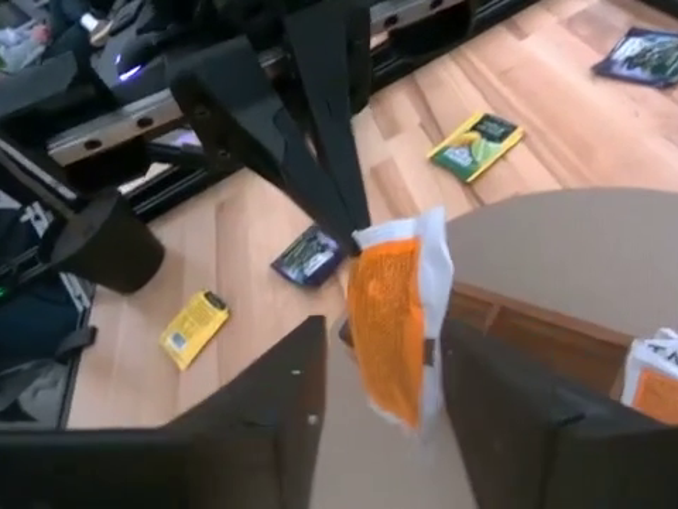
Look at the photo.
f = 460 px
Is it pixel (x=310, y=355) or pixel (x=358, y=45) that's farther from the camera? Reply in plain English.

When pixel (x=310, y=355) and pixel (x=358, y=45) are compared by camera distance, the farther is pixel (x=358, y=45).

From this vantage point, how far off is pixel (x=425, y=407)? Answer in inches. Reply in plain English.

The estimated depth of pixel (x=425, y=407) from the camera is 4 inches.

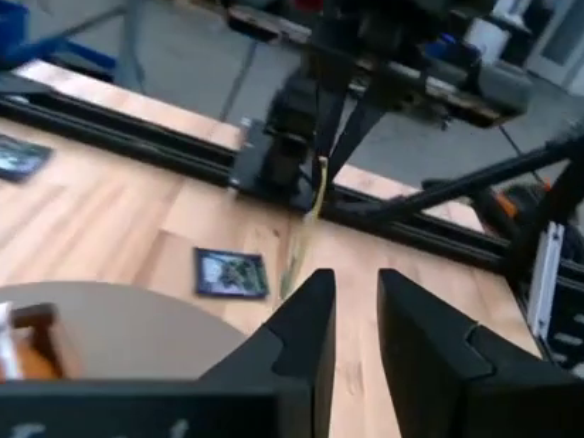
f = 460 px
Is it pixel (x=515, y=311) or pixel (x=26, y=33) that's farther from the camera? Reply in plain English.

When pixel (x=515, y=311) and pixel (x=26, y=33) are compared by camera distance, the farther is pixel (x=26, y=33).

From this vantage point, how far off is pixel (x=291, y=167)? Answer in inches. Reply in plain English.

The estimated depth of pixel (x=291, y=167) from the camera is 23 inches.

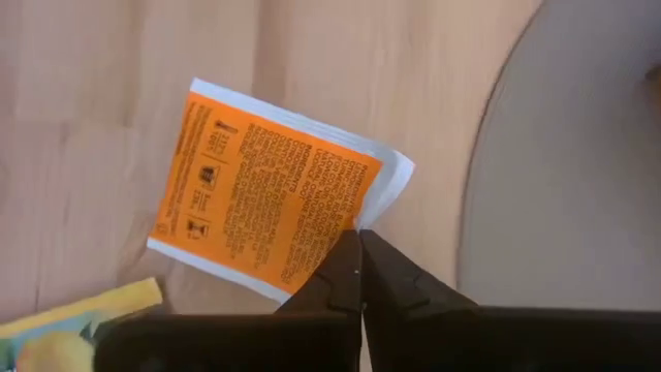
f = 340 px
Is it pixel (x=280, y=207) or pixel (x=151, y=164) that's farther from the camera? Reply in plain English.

When pixel (x=280, y=207) and pixel (x=151, y=164) are compared by camera distance, the farther is pixel (x=151, y=164).

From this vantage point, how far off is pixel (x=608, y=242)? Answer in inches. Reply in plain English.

The estimated depth of pixel (x=608, y=242) from the camera is 6 inches.

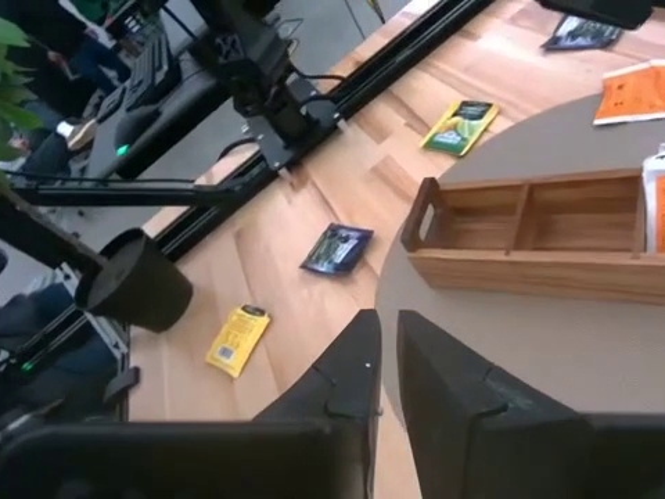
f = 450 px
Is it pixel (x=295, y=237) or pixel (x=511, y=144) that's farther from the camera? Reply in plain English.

When pixel (x=295, y=237) and pixel (x=511, y=144) are compared by camera distance, the farther is pixel (x=295, y=237).

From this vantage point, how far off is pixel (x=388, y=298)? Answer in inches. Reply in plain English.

The estimated depth of pixel (x=388, y=298) from the camera is 16 inches.

